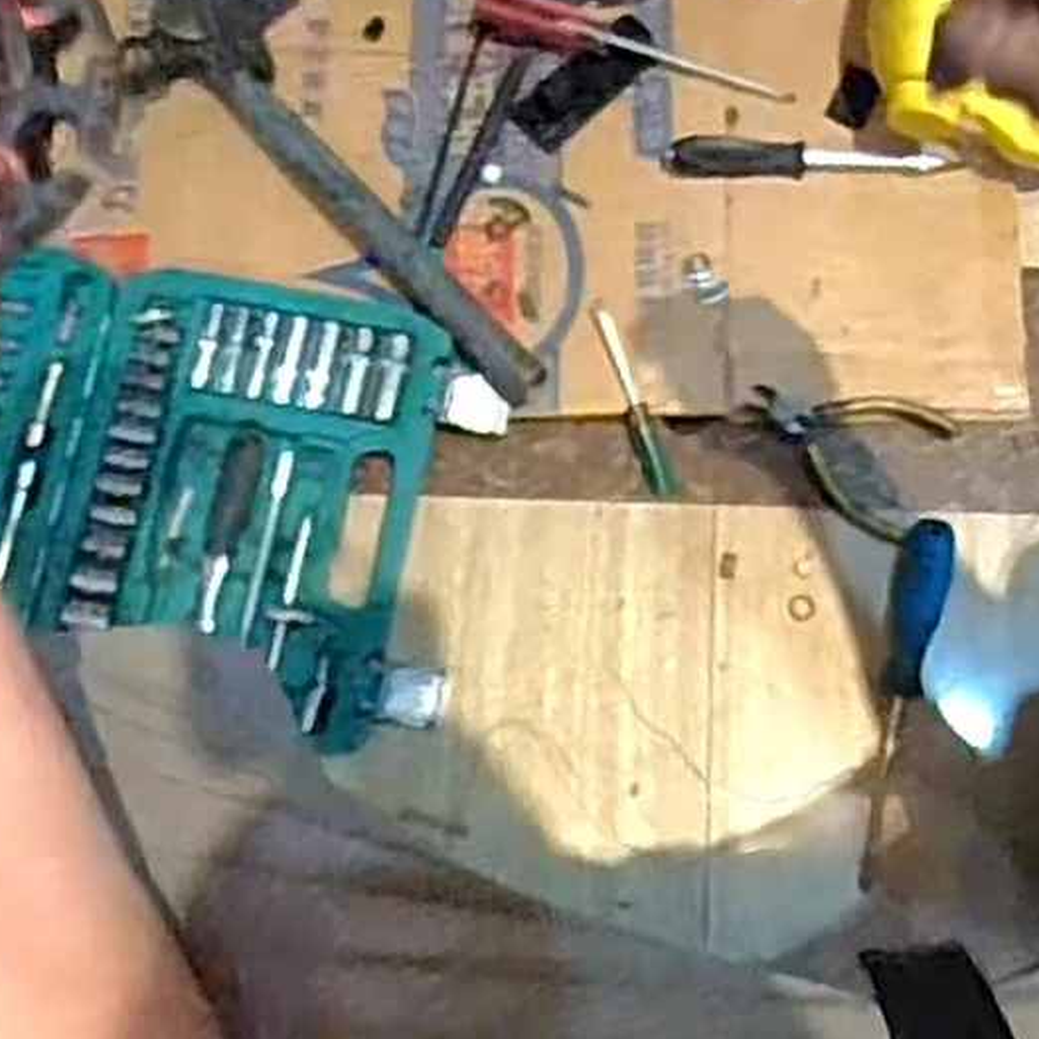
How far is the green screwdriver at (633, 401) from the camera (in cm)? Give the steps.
Edge pixels: (605, 308), (667, 499)
Real size across the line of sight ≈ 11.5 cm
Size in pixels = √((667 − 605)² + (499 − 308)²) = 201 px
Focal length ≈ 1450 px
Depth = focal length × real size / size in pixels = 1450 × 11.5 / 201 = 83.0 cm
